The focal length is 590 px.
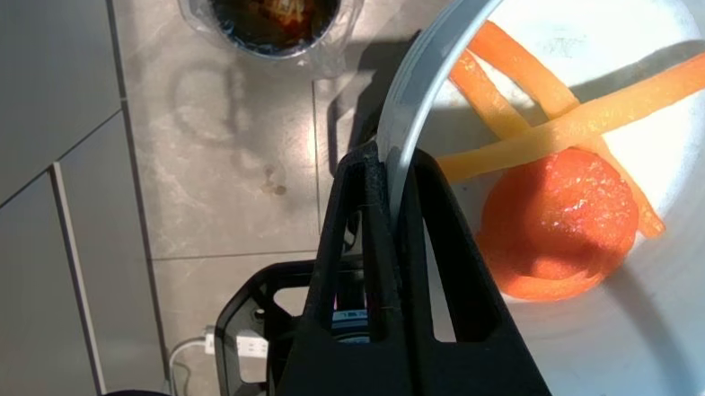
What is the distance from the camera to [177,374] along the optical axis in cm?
140.1

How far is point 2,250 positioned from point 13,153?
4.45 inches

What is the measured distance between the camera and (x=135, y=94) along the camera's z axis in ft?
3.764

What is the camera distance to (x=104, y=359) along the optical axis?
90.4 centimetres

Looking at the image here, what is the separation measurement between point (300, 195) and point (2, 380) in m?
0.739

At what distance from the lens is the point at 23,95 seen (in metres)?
0.667

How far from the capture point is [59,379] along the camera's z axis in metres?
0.737

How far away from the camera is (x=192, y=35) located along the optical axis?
1119 millimetres

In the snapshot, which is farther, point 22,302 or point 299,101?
point 299,101

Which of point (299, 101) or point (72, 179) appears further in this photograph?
point (299, 101)

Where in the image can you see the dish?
(667, 364)

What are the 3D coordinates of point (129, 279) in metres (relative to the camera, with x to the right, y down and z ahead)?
(-0.405, 0.148, 1.048)

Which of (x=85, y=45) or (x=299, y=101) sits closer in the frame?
(x=85, y=45)

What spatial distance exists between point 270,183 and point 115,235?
1.195 feet

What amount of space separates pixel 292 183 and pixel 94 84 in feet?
1.525

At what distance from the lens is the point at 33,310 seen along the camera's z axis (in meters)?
0.672

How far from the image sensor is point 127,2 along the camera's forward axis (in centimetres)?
108.2

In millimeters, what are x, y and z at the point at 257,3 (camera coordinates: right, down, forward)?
(-155, -316, 937)
